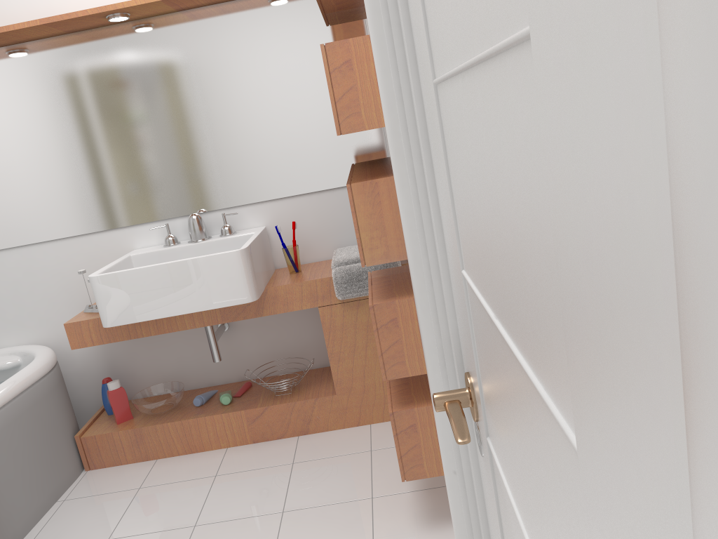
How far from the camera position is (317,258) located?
3003 mm

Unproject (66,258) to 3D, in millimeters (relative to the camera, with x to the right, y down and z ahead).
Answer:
(-1418, -53, 3012)

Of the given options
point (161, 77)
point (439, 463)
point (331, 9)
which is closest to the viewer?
point (439, 463)

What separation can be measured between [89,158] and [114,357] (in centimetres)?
99

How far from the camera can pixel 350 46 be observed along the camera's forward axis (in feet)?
5.48

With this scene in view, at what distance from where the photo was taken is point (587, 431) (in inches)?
11.6

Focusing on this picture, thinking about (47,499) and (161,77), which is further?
(161,77)

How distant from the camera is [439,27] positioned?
558 mm

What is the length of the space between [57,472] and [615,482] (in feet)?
9.58

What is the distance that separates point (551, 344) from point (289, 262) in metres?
2.51

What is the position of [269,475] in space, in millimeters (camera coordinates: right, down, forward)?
(-366, 843, 2548)

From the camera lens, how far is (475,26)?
1.32 ft

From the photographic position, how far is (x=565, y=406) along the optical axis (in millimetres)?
341

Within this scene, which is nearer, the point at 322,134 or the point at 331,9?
the point at 331,9

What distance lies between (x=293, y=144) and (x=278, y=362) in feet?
3.54

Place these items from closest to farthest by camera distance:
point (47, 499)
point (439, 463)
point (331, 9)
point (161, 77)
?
point (439, 463) → point (331, 9) → point (47, 499) → point (161, 77)

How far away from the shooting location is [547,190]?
302mm

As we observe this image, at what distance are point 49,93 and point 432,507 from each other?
2418 mm

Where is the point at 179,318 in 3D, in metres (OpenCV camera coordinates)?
(-0.78, 0.21, 2.70)

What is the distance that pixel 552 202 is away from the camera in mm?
284

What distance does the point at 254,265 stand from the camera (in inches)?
101

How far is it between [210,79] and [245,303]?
103 cm
